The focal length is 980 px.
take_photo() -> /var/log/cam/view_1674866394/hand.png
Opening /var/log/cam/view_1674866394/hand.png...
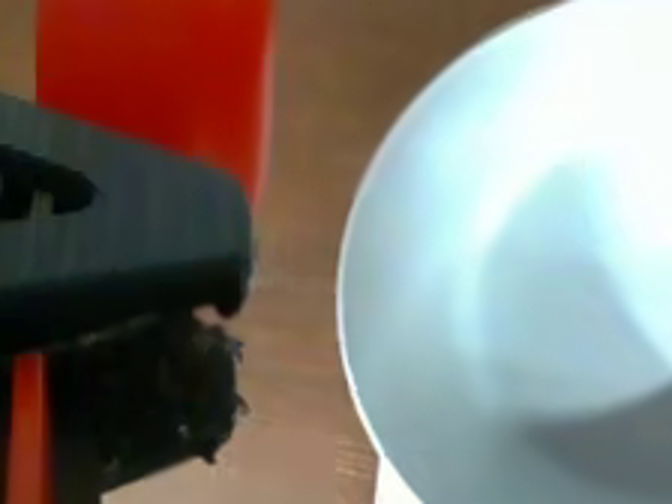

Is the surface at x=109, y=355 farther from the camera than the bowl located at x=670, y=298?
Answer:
No
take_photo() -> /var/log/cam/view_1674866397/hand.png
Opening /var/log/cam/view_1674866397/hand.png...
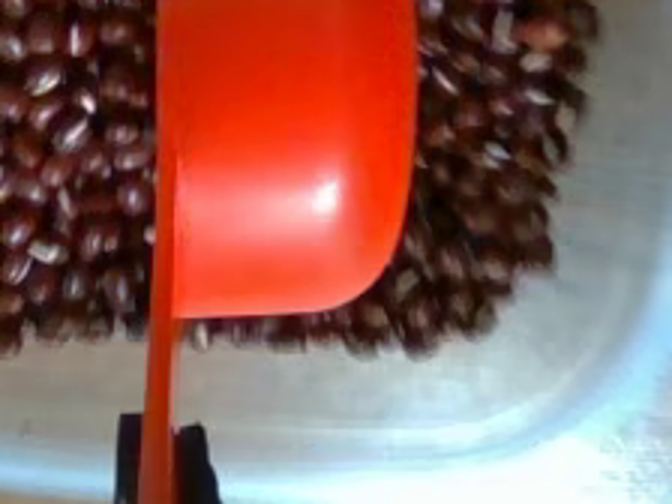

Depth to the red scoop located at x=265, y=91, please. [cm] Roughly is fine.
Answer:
13 cm
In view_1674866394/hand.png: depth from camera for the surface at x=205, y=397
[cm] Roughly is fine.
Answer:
10 cm
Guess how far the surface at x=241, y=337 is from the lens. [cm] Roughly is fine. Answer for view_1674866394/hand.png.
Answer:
33 cm
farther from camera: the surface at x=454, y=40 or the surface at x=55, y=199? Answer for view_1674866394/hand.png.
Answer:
The surface at x=454, y=40
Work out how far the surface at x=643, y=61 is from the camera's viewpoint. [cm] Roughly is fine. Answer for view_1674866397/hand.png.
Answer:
16 cm
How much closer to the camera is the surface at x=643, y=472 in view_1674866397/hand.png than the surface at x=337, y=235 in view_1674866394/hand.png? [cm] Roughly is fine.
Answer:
6 cm
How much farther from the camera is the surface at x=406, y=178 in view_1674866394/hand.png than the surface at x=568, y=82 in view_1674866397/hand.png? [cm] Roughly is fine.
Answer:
6 cm
